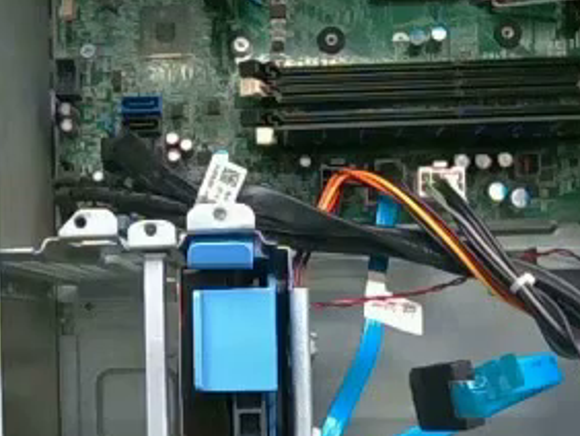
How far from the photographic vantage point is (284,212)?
0.284 m

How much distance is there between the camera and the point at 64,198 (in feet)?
1.059

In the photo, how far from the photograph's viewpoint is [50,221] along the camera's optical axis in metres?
0.335

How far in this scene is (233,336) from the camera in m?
0.206

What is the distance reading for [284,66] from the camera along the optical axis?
0.352m

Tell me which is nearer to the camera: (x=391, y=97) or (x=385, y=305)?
(x=385, y=305)

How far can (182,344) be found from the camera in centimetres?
20.9

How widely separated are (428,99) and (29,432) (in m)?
0.212

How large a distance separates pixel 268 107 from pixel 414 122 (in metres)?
0.064

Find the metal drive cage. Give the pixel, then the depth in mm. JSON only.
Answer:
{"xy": [110, 428], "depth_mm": 350}

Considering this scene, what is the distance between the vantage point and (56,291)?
34.8 centimetres

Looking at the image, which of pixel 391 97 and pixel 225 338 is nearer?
pixel 225 338

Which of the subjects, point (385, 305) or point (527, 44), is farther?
point (527, 44)

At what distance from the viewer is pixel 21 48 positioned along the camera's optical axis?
0.316 m

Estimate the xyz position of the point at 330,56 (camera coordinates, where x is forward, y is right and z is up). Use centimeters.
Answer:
(36.2, 1.6, 6.8)

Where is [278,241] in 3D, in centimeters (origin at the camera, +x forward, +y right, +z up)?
(29.1, -0.4, -0.9)

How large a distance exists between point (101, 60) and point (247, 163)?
0.078m

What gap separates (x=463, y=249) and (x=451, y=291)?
74 mm
